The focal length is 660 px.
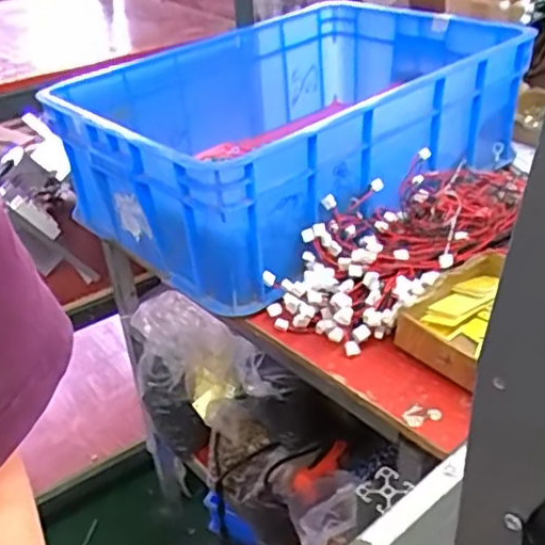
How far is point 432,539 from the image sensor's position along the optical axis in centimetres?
49.6

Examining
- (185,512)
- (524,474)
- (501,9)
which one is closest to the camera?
(524,474)

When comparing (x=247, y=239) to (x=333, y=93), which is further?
(x=333, y=93)

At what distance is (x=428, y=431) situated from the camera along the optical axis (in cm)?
62.5

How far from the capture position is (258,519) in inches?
40.17

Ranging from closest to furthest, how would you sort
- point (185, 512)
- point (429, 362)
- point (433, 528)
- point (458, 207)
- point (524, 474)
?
point (524, 474), point (433, 528), point (429, 362), point (458, 207), point (185, 512)

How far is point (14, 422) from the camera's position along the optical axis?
0.256m

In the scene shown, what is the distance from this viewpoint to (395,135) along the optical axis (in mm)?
829

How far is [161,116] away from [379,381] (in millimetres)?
592

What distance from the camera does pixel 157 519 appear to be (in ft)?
4.794

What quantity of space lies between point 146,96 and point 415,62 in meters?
0.425

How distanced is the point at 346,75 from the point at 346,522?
76.0 centimetres

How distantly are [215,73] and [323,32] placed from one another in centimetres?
22.6

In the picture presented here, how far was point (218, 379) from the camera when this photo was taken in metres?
1.036

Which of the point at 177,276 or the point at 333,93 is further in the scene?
the point at 333,93

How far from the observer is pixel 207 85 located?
3.549ft

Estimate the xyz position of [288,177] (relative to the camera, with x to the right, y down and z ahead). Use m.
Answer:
(0.018, -0.107, 0.751)

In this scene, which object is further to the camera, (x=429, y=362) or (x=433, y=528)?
(x=429, y=362)

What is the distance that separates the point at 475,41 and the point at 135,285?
25.43 inches

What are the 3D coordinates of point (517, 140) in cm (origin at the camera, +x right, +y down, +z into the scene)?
(38.4, -20.7, 105.4)

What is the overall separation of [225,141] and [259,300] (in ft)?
1.379

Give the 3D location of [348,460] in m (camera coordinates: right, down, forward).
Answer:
(0.115, 0.285, 1.004)

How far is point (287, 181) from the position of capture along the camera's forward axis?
2.468 ft
